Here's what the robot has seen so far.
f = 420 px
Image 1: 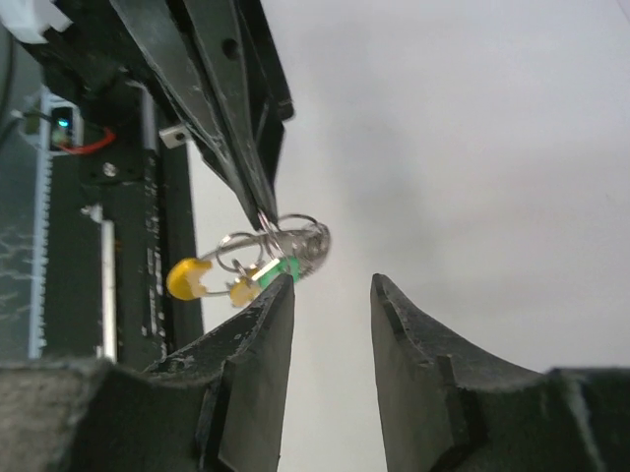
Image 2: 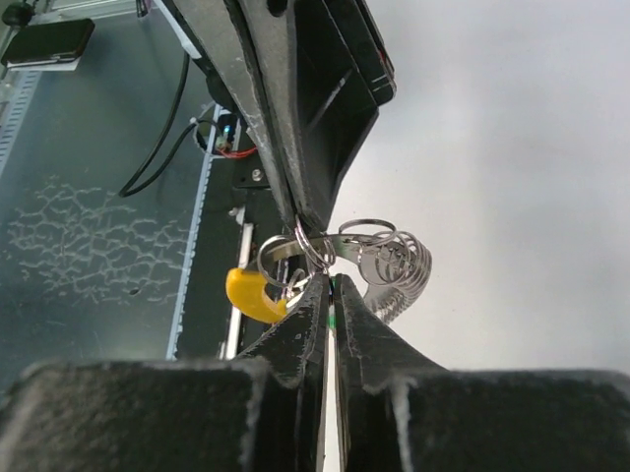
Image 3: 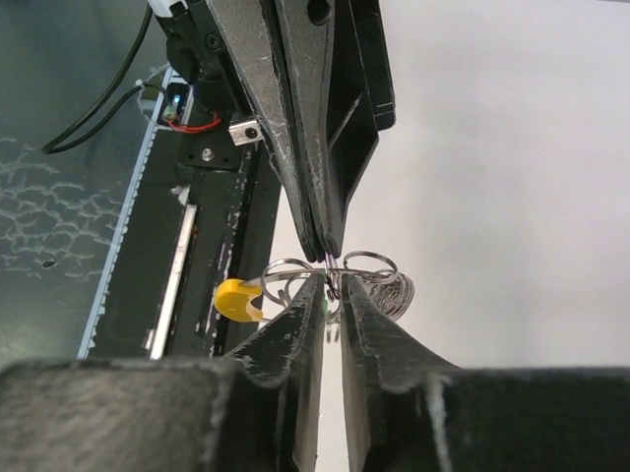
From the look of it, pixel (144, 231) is 18.2 inches from the camera.
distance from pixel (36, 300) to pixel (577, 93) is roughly 26.4 inches
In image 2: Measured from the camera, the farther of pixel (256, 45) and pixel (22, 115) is pixel (22, 115).
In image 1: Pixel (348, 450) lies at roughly 16.2 inches from the camera.
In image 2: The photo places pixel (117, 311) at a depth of 19.8 inches.
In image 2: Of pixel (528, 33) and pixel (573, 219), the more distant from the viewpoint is pixel (528, 33).
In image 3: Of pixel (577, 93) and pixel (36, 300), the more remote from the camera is pixel (577, 93).
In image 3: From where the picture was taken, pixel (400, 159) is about 19.4 inches away.
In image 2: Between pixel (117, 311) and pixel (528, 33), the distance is 23.6 inches.
